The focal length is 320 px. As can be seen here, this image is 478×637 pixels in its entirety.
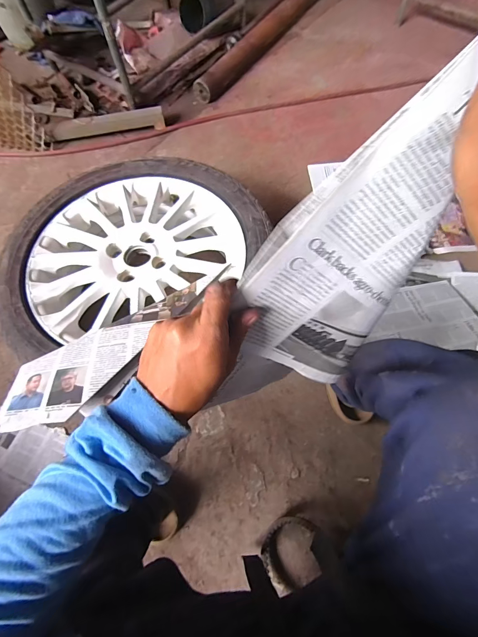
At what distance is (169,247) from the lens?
0.663 meters

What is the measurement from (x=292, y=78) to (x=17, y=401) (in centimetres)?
144.1

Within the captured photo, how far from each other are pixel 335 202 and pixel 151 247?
1.753ft

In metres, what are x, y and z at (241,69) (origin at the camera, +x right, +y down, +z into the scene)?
(0.010, -1.020, 1.317)

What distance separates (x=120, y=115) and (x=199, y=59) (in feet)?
1.549

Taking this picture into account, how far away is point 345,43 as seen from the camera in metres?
1.330

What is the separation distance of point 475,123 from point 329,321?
0.535ft

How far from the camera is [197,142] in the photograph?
44.56 inches

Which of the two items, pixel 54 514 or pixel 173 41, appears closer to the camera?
pixel 54 514

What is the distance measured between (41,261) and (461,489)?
0.765m

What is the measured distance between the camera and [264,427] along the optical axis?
689mm

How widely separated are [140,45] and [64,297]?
4.027 feet

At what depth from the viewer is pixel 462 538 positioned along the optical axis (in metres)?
0.281

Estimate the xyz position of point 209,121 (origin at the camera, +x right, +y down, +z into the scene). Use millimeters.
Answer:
(-110, -730, 1190)

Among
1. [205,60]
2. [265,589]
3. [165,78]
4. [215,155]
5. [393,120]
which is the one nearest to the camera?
[393,120]

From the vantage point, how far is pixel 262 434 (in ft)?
2.239

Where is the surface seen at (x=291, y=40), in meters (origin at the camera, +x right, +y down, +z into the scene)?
(0.239, -1.264, 1.459)

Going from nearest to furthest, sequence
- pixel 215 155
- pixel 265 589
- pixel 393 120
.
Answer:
1. pixel 393 120
2. pixel 265 589
3. pixel 215 155

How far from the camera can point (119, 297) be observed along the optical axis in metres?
0.617

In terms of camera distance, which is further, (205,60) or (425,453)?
(205,60)

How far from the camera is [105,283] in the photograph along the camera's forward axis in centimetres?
63.5

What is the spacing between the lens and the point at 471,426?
0.264 metres
